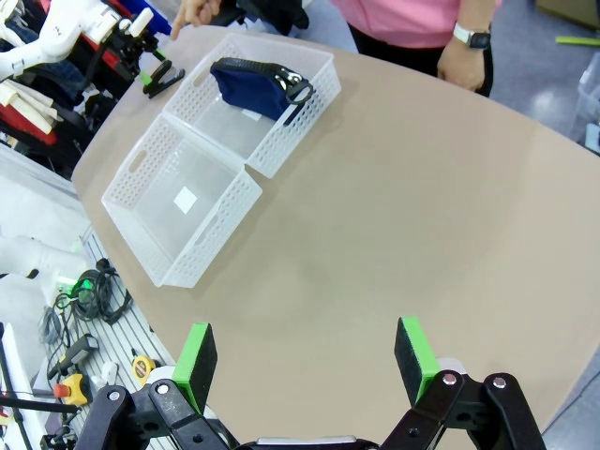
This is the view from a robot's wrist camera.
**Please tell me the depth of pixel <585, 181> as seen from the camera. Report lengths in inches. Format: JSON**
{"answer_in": 12.6}

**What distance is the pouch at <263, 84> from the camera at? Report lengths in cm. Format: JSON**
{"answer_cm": 50.2}

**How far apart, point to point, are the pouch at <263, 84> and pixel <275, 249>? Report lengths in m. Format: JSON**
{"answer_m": 0.258}

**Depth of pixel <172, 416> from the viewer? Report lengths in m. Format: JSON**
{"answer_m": 0.082}

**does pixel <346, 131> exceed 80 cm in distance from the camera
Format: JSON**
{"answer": false}

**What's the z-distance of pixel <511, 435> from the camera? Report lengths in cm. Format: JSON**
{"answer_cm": 6.6}

